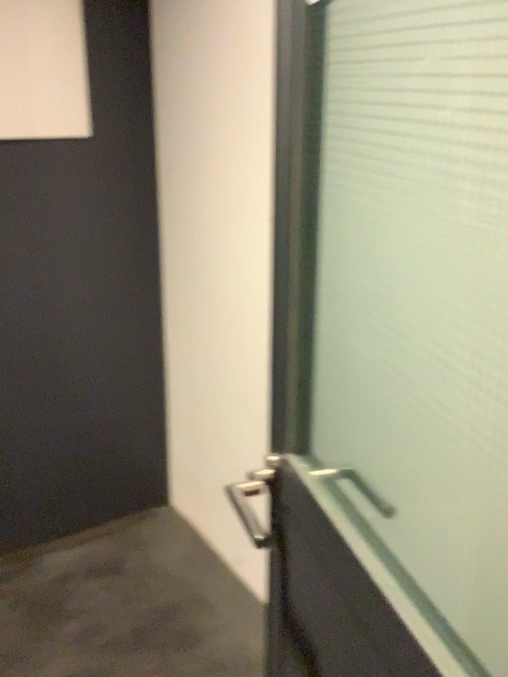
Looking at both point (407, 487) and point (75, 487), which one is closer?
point (407, 487)

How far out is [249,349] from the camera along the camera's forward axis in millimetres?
2163

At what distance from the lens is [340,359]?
2.78 feet

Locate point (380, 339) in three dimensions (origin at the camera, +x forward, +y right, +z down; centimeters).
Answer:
(75, 13, 0)

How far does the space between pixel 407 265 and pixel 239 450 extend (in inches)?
65.3

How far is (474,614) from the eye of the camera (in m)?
0.69

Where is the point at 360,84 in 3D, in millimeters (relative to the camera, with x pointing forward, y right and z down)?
(730, 109, -259)

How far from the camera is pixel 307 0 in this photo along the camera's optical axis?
0.79 metres

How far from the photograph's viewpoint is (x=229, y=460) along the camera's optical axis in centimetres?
235

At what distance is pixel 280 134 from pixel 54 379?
5.64 feet

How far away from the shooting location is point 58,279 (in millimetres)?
2349

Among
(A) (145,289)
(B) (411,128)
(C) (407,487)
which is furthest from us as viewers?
(A) (145,289)

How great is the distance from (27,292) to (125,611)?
1.04 metres

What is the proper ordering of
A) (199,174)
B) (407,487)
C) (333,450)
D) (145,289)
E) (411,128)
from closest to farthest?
(411,128)
(407,487)
(333,450)
(199,174)
(145,289)

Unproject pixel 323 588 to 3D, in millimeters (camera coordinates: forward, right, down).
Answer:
(947, 90, 323)

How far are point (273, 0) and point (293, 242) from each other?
318 mm

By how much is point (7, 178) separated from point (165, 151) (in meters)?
0.50

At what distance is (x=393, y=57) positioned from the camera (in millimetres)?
696

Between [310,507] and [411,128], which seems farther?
[310,507]

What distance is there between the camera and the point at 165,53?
2234 mm

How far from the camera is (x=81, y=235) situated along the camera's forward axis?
2.35 m

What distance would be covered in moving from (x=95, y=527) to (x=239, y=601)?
669 millimetres

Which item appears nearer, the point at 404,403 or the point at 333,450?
the point at 404,403
